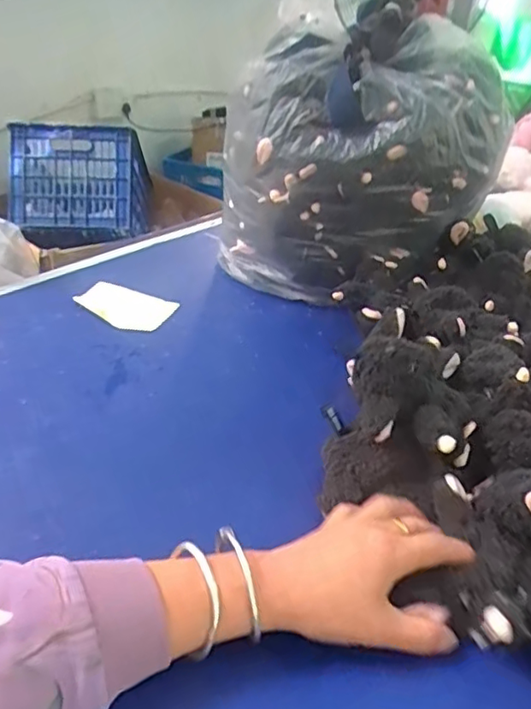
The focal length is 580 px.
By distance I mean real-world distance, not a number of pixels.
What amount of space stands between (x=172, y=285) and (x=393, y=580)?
54.6cm

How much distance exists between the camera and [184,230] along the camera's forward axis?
996 mm

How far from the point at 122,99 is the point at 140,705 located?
217.8 centimetres

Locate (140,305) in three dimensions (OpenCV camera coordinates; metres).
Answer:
(-0.166, -0.065, 0.765)

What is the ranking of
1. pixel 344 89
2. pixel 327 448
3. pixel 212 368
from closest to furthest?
pixel 327 448 → pixel 212 368 → pixel 344 89

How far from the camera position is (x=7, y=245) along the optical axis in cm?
134.6

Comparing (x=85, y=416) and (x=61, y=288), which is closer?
(x=85, y=416)

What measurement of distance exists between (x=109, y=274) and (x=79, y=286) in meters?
0.048

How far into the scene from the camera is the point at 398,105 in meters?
0.709

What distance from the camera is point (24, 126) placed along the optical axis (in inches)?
58.33

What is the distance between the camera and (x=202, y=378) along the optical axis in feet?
2.038

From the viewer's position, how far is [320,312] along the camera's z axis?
2.611ft

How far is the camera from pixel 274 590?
35.2cm

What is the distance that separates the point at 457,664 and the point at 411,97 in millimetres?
597

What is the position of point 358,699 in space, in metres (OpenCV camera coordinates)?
(0.056, 0.207, 0.347)

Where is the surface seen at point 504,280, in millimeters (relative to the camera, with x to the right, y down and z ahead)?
(315, -97, 763)

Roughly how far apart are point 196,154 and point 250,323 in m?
1.888

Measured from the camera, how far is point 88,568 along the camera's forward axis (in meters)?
0.350

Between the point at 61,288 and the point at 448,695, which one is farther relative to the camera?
the point at 61,288

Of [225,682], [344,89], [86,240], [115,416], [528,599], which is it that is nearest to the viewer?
[225,682]

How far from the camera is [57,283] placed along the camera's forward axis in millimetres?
781

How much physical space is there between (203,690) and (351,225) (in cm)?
57.5
